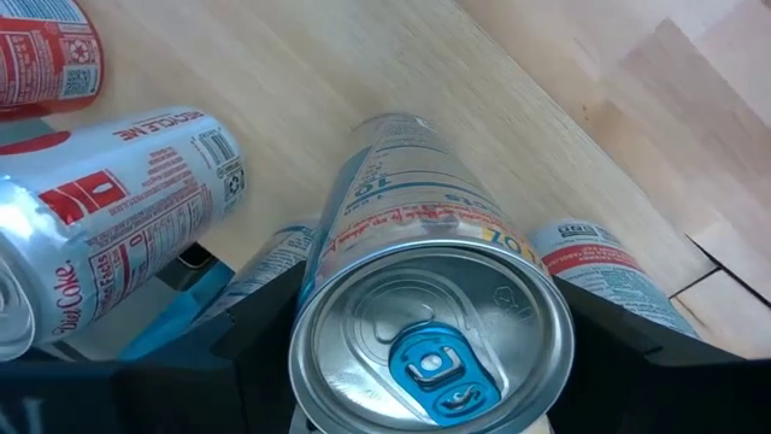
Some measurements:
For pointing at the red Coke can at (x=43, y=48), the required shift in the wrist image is up.
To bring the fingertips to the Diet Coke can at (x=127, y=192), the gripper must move 99 millimeters to the left, 16 millimeters up and 34 millimeters forward.
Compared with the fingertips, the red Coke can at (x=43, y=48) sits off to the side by 158 millimeters to the left.
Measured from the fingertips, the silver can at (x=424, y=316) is 38 millimeters away.
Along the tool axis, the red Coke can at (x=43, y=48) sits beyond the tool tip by 88 millimeters.
